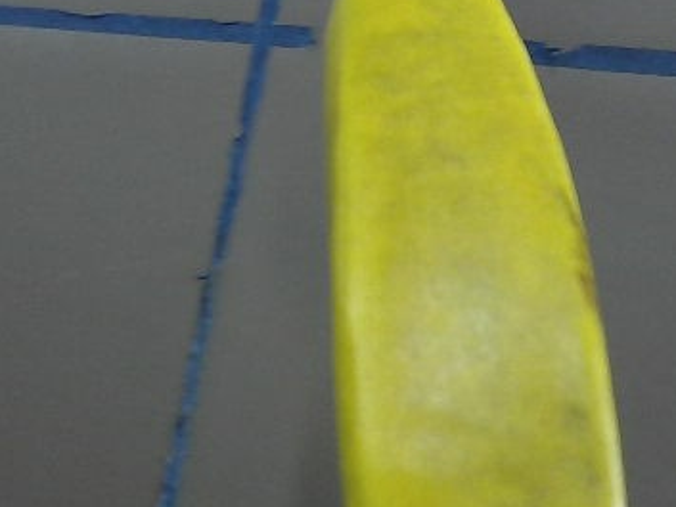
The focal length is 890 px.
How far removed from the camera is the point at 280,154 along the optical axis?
38.6cm

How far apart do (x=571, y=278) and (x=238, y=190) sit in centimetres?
28.0

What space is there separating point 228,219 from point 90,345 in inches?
3.41

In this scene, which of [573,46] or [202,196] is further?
[202,196]

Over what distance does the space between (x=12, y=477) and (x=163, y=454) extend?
7.9 cm

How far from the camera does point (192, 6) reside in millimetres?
414

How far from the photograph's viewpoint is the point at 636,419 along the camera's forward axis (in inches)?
12.54

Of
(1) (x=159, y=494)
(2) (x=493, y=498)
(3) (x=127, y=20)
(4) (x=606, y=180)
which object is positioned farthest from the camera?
(3) (x=127, y=20)

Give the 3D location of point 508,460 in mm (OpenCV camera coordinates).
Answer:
(22, 27, 113)

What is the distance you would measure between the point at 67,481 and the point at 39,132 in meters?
0.165

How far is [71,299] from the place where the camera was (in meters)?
0.412

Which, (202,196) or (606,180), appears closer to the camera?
(606,180)

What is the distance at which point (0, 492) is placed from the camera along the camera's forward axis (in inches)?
16.09

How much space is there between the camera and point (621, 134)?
0.336 meters

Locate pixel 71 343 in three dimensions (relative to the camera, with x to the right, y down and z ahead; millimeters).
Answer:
(-121, 41, 408)

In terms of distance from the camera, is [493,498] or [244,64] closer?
[493,498]

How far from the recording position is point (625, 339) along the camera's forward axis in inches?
12.77

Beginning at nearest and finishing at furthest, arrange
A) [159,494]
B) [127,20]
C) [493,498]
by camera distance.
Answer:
[493,498]
[159,494]
[127,20]

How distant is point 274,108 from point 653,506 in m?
0.223

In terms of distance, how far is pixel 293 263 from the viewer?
0.376 metres

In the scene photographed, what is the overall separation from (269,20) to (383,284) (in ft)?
0.978

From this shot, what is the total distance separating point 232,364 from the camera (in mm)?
378

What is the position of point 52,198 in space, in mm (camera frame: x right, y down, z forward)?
(-135, -26, 424)
